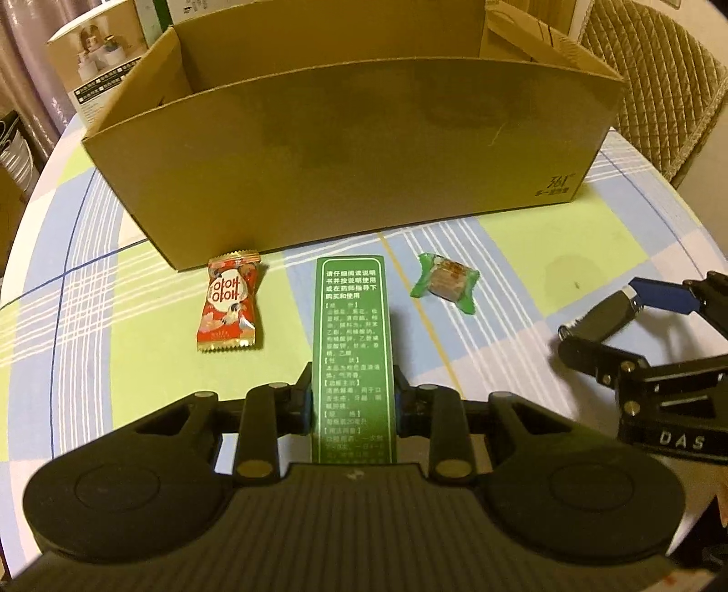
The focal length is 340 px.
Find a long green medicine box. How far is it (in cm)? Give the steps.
Location: (351, 328)
Endpoints: (312, 360), (392, 359)
Apparent size = √((392 - 312)² + (360 - 359)²) = 80 px
Physical size ≈ 3.0 cm
Depth = focal length × physical size / apparent size = 340 × 3.0 / 80 = 12.8 cm
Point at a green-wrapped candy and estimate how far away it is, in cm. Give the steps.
Location: (446, 282)
Endpoints: (442, 298), (454, 261)
Apparent size = √((454 - 442)² + (298 - 261)²) = 39 px
Physical size ≈ 2.4 cm
Depth = focal length × physical size / apparent size = 340 × 2.4 / 39 = 20.9 cm
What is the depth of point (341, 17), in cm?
26.0
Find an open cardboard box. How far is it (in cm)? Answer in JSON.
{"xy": [364, 150], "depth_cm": 17.4}
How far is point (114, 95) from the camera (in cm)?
14.6
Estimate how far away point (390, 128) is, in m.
0.16
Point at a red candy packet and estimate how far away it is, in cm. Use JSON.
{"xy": [230, 303], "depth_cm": 20.0}
